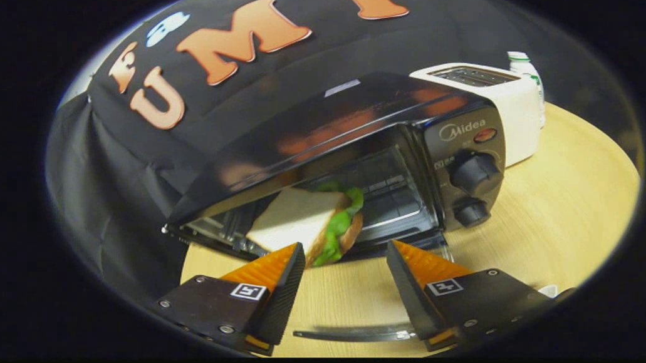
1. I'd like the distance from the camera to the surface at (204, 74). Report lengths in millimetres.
380 mm
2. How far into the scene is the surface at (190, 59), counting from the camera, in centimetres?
33.4 cm
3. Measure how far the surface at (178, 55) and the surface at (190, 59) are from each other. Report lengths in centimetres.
4.9 cm
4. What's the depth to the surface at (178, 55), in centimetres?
31.1 cm
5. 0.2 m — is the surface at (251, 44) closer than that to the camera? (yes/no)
No
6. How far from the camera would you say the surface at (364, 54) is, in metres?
0.390 m
